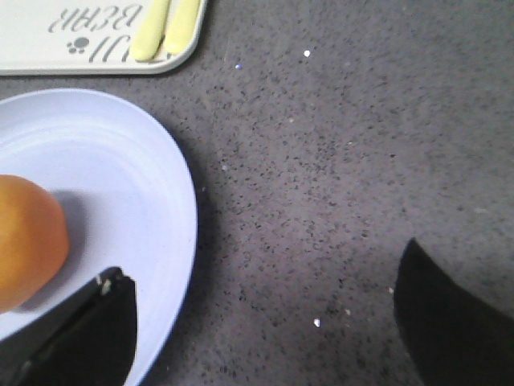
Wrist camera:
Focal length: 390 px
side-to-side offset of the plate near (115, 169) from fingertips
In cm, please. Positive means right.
-9.7
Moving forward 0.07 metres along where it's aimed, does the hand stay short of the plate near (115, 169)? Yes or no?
Yes
